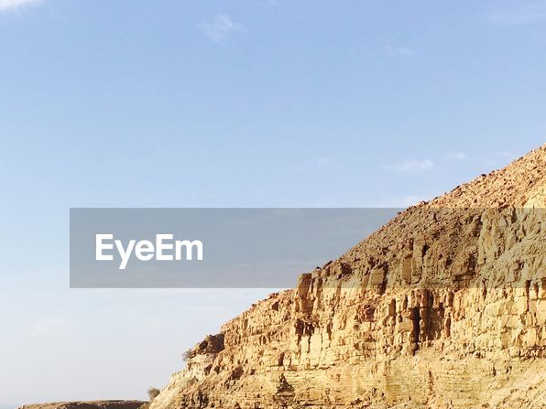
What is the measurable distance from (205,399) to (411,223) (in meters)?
29.3

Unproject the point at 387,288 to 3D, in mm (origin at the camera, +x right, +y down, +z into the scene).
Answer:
(8545, 6380, 52273)

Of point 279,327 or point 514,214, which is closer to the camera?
point 514,214

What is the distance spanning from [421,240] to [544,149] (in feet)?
46.4

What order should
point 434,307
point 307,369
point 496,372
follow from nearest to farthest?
point 496,372, point 434,307, point 307,369

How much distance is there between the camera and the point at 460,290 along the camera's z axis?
147ft

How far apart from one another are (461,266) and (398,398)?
31.6ft

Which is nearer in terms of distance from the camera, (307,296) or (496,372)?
(496,372)

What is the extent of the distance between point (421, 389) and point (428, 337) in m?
4.00

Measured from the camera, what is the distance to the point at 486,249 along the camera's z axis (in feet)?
146

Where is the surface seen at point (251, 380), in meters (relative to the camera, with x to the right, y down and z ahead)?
(-2.08, 16.93, 65.79)

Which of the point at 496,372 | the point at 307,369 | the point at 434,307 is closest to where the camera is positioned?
the point at 496,372

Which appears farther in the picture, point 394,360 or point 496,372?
point 394,360

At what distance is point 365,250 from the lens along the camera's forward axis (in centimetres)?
6475

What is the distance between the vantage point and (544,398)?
101ft

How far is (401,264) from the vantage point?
5199 cm

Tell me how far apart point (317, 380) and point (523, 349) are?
21986mm

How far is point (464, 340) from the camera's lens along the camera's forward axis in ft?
138

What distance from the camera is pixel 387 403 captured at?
45.8 meters

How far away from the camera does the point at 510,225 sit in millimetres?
42988

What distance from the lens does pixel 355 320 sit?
172 ft

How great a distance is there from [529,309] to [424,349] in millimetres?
10298

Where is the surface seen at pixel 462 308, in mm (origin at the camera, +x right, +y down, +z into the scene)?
(11969, 6664, 44214)
